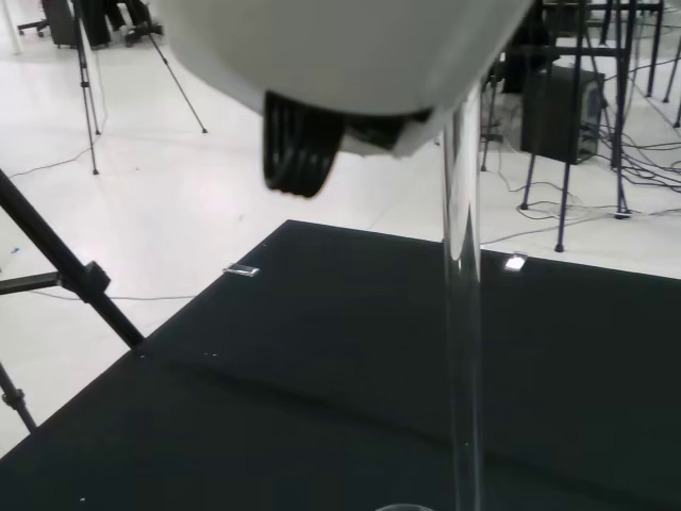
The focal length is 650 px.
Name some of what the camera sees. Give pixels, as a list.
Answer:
- rod (464, 320)

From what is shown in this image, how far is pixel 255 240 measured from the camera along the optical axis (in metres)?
2.505

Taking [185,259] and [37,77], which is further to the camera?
[37,77]

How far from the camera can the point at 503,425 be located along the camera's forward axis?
1.908 feet

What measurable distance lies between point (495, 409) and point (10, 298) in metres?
2.063

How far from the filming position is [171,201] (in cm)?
288.0

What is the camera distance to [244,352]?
2.294ft

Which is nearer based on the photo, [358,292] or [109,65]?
[358,292]

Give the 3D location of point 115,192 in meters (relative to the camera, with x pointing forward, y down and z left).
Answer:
(3.000, -0.296, 1.046)

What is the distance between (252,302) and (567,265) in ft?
1.272

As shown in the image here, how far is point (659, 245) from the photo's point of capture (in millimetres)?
2337

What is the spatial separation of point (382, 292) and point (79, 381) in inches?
52.36

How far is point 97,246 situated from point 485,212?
152.8 cm

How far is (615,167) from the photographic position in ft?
9.418

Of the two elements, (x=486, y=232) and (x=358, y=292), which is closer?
(x=358, y=292)

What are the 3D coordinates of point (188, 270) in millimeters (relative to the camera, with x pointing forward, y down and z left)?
(2336, 52, 555)

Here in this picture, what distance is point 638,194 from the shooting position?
2.695 meters

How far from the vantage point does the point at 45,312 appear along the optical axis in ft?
7.003
